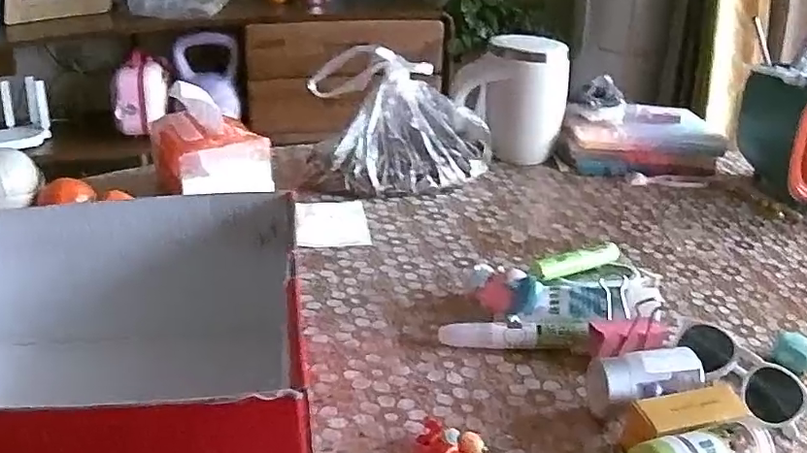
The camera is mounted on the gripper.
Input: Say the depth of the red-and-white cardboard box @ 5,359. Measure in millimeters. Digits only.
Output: 475
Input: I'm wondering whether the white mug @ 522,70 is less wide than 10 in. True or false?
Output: True
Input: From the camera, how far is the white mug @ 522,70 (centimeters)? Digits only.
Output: 74.8
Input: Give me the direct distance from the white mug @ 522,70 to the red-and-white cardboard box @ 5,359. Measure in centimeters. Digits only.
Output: 58.3
